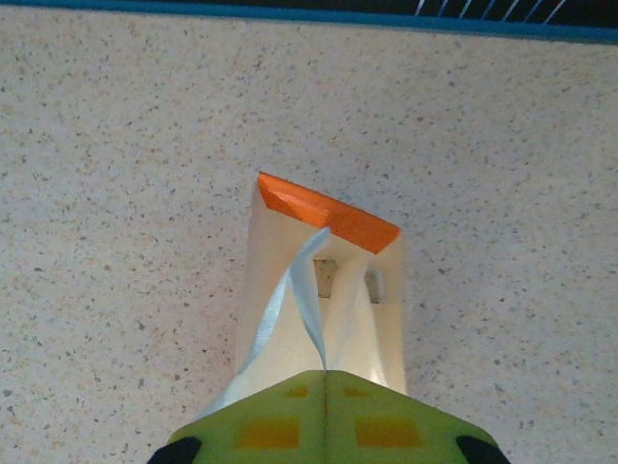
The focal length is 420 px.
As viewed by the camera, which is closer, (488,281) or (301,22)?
(488,281)

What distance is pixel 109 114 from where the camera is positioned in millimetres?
278

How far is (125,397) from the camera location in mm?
236

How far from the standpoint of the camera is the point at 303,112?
29.0cm

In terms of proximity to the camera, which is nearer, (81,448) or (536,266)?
(81,448)

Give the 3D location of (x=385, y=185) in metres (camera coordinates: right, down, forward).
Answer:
(0.052, -0.032, 0.281)

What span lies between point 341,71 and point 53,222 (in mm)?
217

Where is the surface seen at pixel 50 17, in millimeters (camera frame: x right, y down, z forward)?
(-180, -149, 292)

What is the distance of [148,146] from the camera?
27.4 cm

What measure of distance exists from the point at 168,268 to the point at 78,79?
5.73 inches

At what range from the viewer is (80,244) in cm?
25.5

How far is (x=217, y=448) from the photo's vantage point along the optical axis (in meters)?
0.060

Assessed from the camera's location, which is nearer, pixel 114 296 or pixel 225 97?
pixel 114 296

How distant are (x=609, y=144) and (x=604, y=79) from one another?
0.056 meters

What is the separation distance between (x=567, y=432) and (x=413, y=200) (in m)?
0.175

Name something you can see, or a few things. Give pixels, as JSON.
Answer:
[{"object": "coffee filter", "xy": [299, 310]}]

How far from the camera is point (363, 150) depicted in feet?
0.939

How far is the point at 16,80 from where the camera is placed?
0.279 metres
